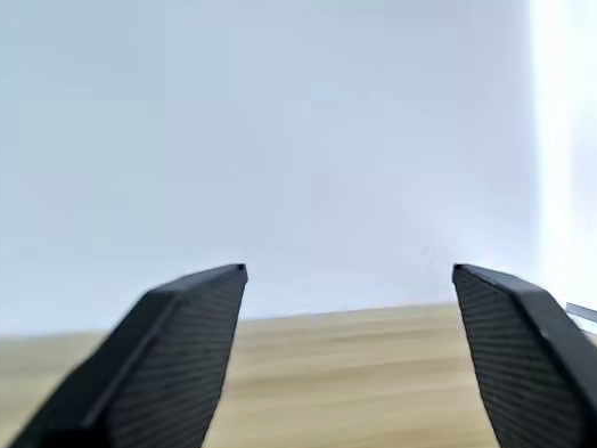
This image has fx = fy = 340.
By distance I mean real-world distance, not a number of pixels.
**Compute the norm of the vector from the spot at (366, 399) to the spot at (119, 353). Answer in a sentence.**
From the spot at (366, 399) to the spot at (119, 353) it is 34.3 centimeters.

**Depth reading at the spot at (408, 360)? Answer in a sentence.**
The spot at (408, 360) sits 42.7 centimeters from the camera.

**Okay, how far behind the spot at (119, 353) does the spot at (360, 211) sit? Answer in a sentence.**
Depth-wise, the spot at (360, 211) exceeds the spot at (119, 353) by 48.7 centimeters.

